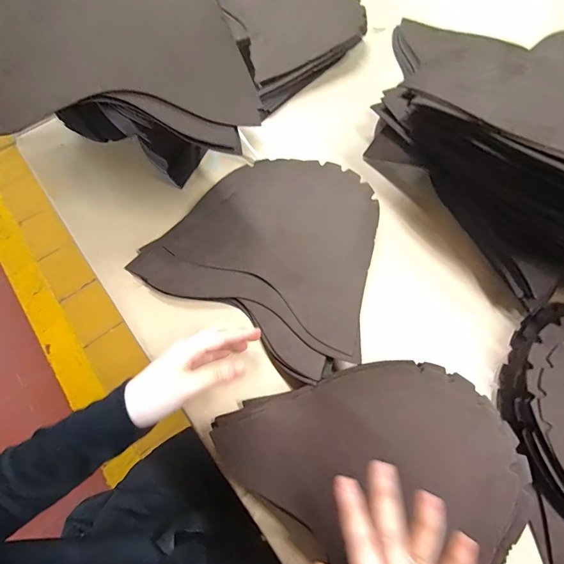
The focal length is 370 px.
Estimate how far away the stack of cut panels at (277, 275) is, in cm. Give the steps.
Opposite edges: (167, 231), (360, 360)
Real size ≈ 29.3 cm
Size in the image = √((360 − 167)² + (360 − 231)²) = 232 px
Distance = focal length × real size ÷ size in the image = 370 × 29.3 ÷ 232 = 46.7 cm
